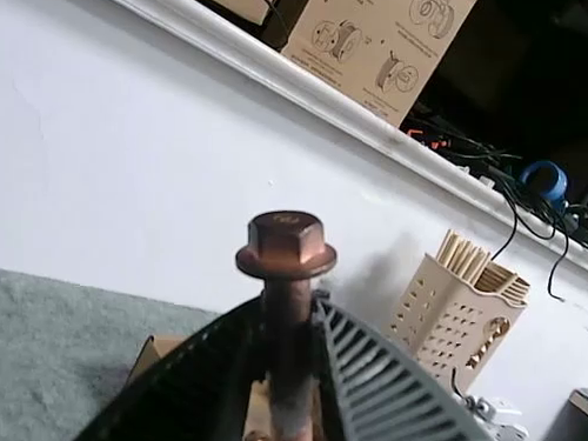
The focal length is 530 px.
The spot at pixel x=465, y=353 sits 642 millimetres from the camera.
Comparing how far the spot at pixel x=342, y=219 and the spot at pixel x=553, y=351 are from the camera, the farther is the spot at pixel x=553, y=351.
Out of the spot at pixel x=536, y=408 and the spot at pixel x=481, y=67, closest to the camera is the spot at pixel x=481, y=67.
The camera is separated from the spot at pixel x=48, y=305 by 430 millimetres.
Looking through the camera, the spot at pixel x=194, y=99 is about 471 millimetres away.
